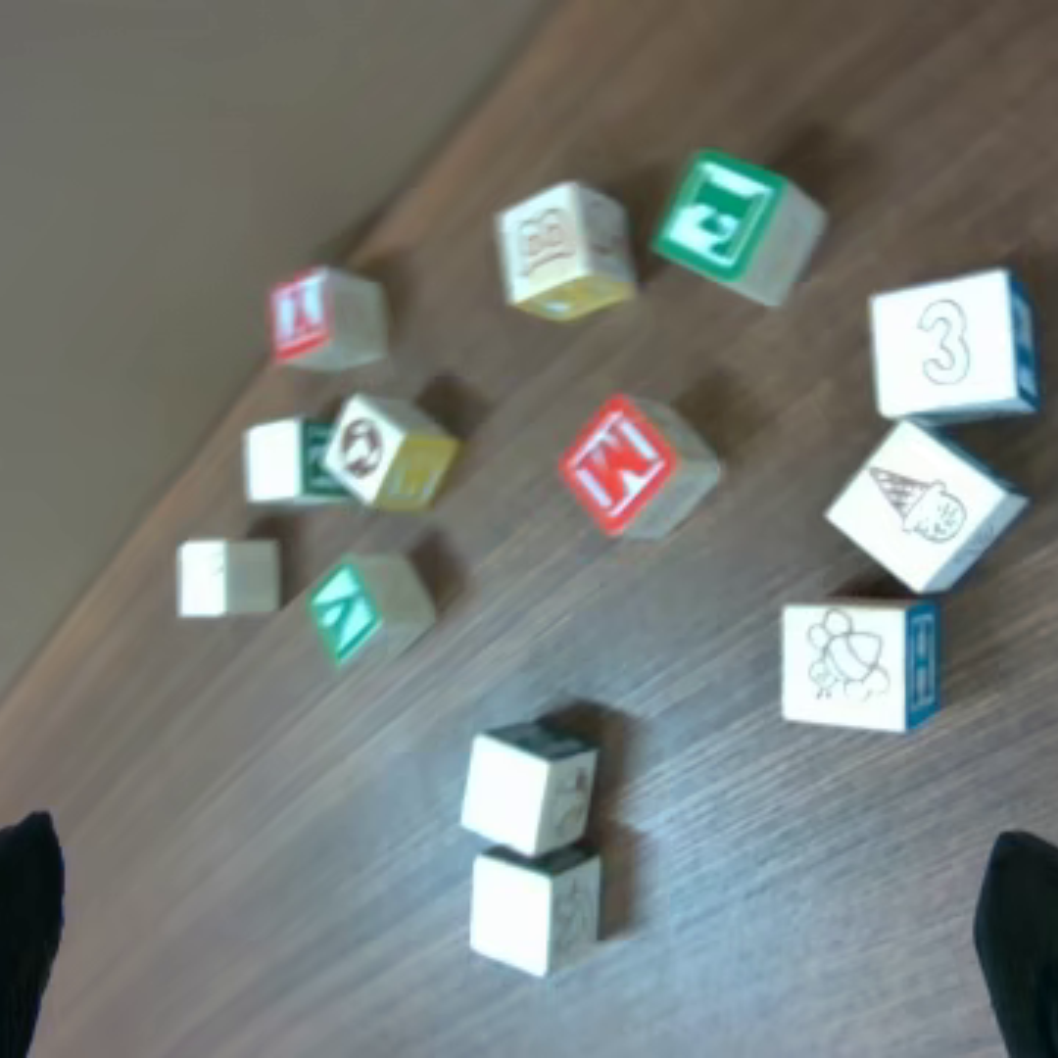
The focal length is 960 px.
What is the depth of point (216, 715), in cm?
43.9
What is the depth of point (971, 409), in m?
0.223
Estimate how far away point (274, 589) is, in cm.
40.9
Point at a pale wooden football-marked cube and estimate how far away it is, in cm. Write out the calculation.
Pixel: (924, 509)
Edge pixels: (879, 563), (970, 455)
Size in the image = sqrt((970 - 879)**2 + (563 - 455)**2) = 141 px
Real size ~ 3.3 cm
Depth = focal length * real size / size in the image = 960 * 3.3 / 141 = 22.5 cm
